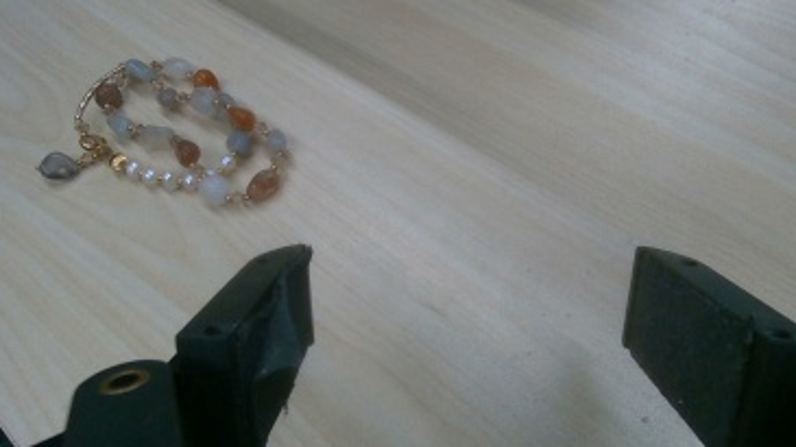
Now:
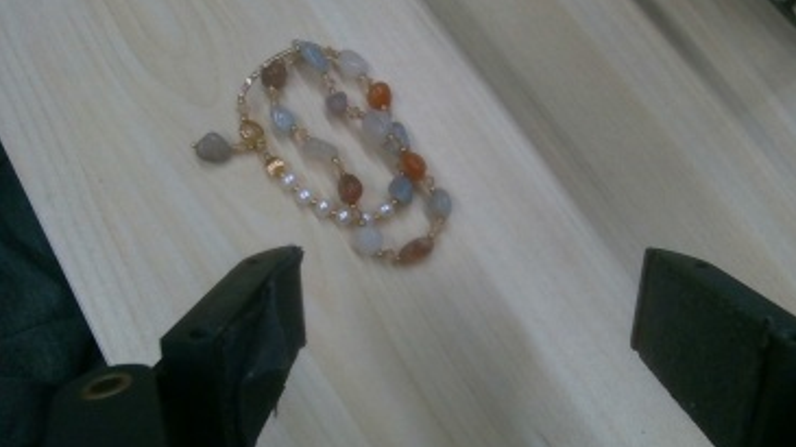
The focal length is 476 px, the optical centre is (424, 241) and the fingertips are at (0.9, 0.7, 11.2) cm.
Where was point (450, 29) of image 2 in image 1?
[260, 20]
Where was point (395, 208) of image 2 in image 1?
[237, 159]
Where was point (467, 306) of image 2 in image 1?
[326, 218]
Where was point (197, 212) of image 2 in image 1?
[52, 224]
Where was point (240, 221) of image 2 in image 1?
[97, 219]
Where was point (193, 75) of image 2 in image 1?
[35, 120]
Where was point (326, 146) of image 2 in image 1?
[161, 129]
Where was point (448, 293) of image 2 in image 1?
[306, 214]
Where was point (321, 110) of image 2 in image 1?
[158, 111]
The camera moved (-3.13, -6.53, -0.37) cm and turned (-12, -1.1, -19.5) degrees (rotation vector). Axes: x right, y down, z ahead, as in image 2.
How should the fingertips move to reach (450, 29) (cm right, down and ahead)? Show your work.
Match in image 1: (260, 20)
Lens distortion: small
Without the rotation = (260, 20) rotated by (12, 1.1, 19.5) degrees = (360, -163)
Disparity in y = -163 - 29 = -192 px
Pixels from centre = -163 - 241 = -404 px
Depth = (focal length * move down - pixels from centre * move ahead) / disparity = (476 * (-6.53) - (-404) * (-0.37)) / (-192) = (-3108.28 - 149.48) / (-192) = -3257.76 / (-192) = 17.0 cm
Right of the camera = (x - centre x) * depth / focal length = (450 - 424) * 17.0 / 476 = 0.9 cm
Down from the camera = (y - centre y) * depth / focal length = (29 - 241) * 17.0 / 476 = -7.6 cm
Offset = (right, down, depth) - fingertips = (0.9, -7.6, 17.0) - (0.9, 0.7, 11.2) = (0.0, -8.3, 5.8) cm
Between the fingers? no
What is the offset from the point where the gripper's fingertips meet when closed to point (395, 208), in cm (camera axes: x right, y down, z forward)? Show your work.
Match in image 1: (237, 159)
Lens distortion: small
Without the rotation = (237, 159) rotated by (12, 1.1, 19.5) degrees = (292, -8)
Disparity in y = -8 - 208 = -216 px
Pixels from centre = -8 - 241 = -249 px
Depth = (focal length * move down - pixels from centre * move ahead) / disparity = (476 * (-6.53) - (-249) * (-0.37)) / (-216) = (-3108.28 - 92.13) / (-216) = -3200.41 / (-216) = 14.8 cm
Right of the camera = (x - centre x) * depth / focal length = (395 - 424) * 14.8 / 476 = -0.9 cm
Down from the camera = (y - centre y) * depth / focal length = (208 - 241) * 14.8 / 476 = -1.0 cm
Offset = (right, down, depth) - fingertips = (-0.9, -1.0, 14.8) - (0.9, 0.7, 11.2) = (-1.8, -1.7, 3.6) cm
Between the fingers? no
